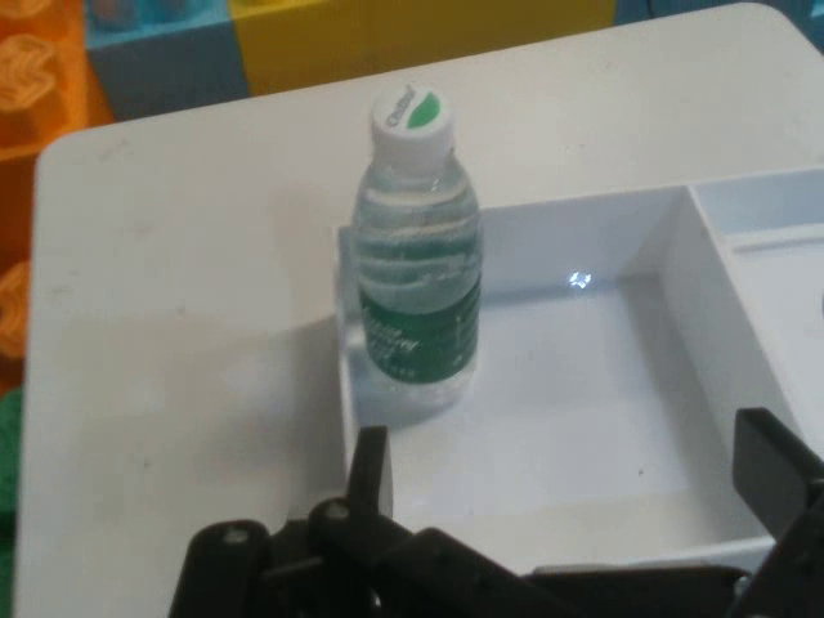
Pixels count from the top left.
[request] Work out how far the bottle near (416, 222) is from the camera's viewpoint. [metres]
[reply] around 0.322 metres
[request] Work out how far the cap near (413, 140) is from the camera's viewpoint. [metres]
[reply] around 0.290 metres
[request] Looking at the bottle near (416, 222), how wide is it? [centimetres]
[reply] around 5.7 centimetres
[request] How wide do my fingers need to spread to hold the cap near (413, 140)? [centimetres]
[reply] around 3.0 centimetres
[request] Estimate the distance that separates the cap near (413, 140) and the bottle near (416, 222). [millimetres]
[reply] around 41 millimetres
